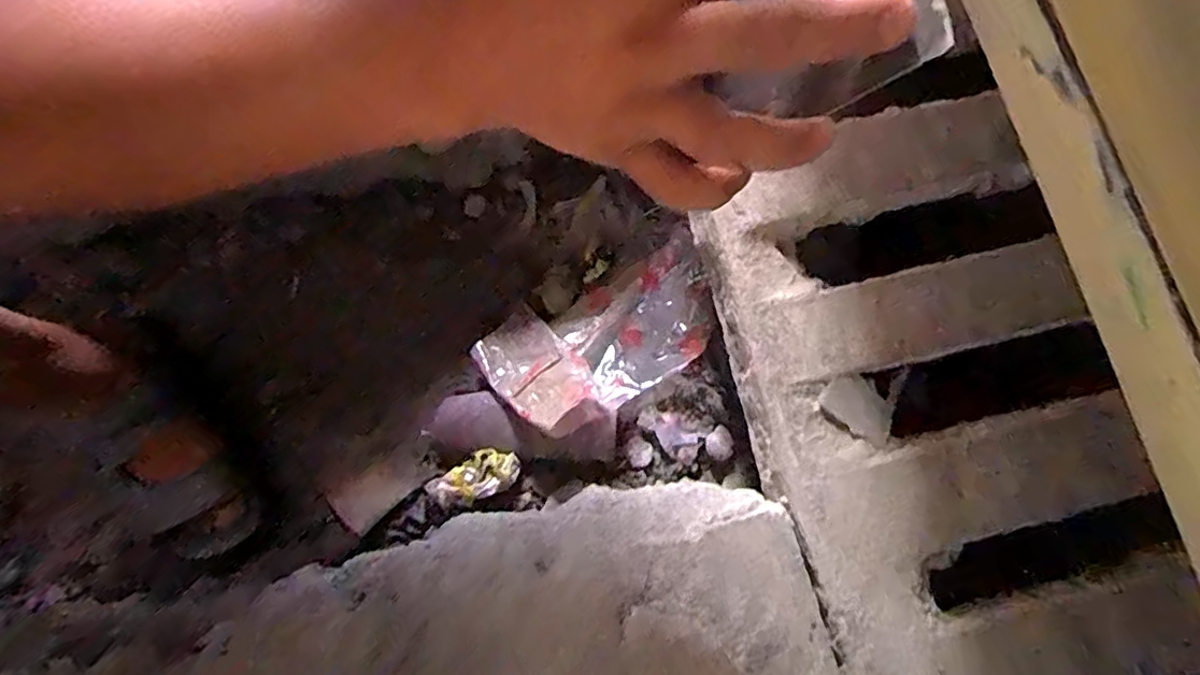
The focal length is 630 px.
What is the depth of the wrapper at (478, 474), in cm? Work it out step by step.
Endpoints: (431, 500), (518, 457)
Physical size ≈ 8.4 cm
Size in pixels = √((518 - 431)² + (500 - 457)²) = 97 px
Distance = focal length · physical size / size in pixels = 630 · 8.4 / 97 = 54.6 cm
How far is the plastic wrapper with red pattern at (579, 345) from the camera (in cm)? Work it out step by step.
Endpoints: (490, 387), (706, 275)
Physical size ≈ 22.4 cm
Size in pixels = √((706 - 490)² + (387 - 275)²) = 243 px
Distance = focal length · physical size / size in pixels = 630 · 22.4 / 243 = 58.1 cm
